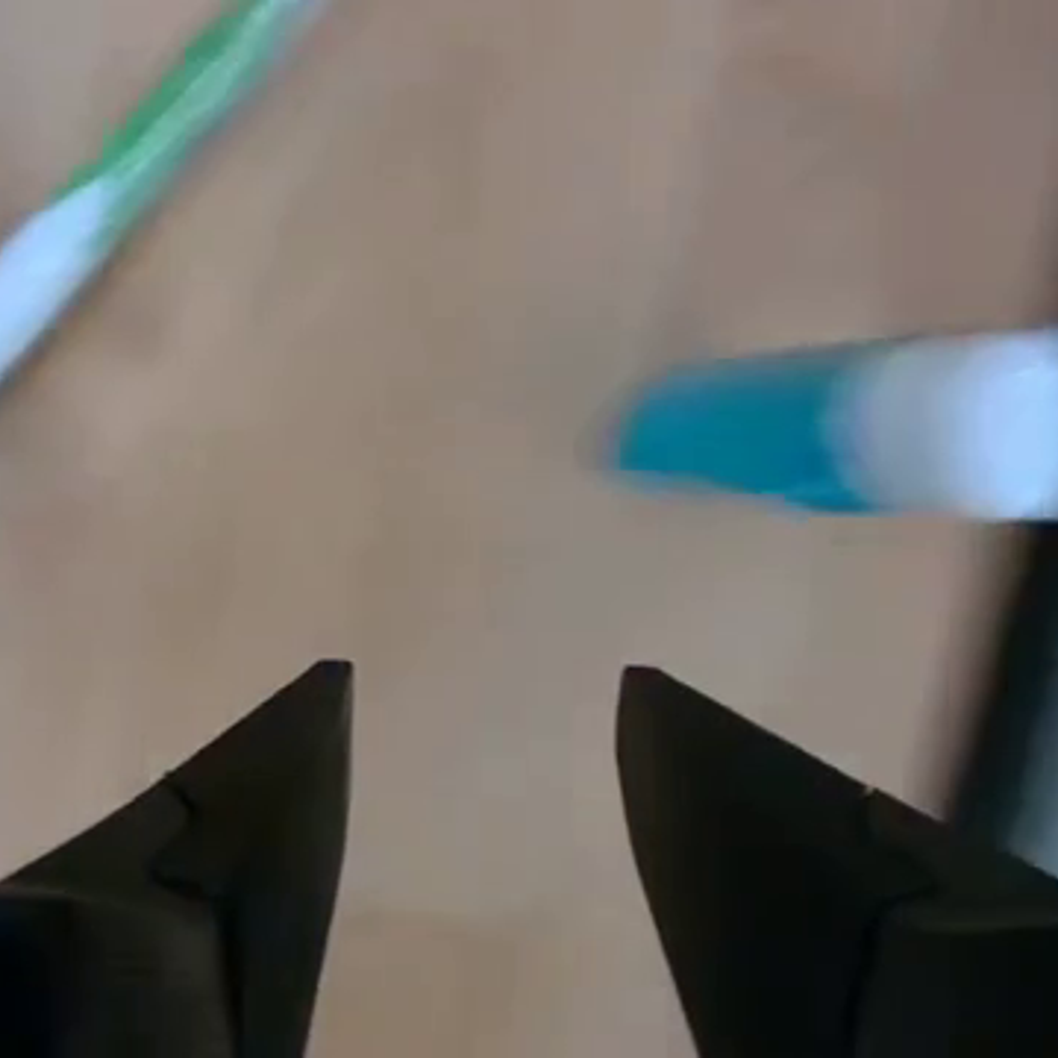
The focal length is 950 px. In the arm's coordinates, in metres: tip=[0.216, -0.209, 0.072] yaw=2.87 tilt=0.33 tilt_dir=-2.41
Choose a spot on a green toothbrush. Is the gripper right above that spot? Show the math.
Green toothbrush: at (10, 307)
Going straight down, the gripper lands at: (370, 604)
Error right in the image ≈ -0.065 m
Error up in the image ≈ 0.056 m
Image right, in the arm's axes = (cos(yaw), sin(yaw)) = (cos(2.87), sin(2.87)) = (-0.963, 0.268)
Image up, in the arm's axes = (-sin(yaw), cos(yaw)) = (-0.268, -0.963)
Move = error right × image right + error up × image up = -0.065 × (-0.963, 0.268) + 0.056 × (-0.268, -0.963) = (0.048, -0.071) m
Goal = tip + move = (0.216, -0.209) + (0.048, -0.071) = (0.264, -0.280) m
Distance to move = √(0.048² + (-0.071)²) = 0.086 m
Lined up (within 0.02 m)? 0.086 ≥ 0.02, so no
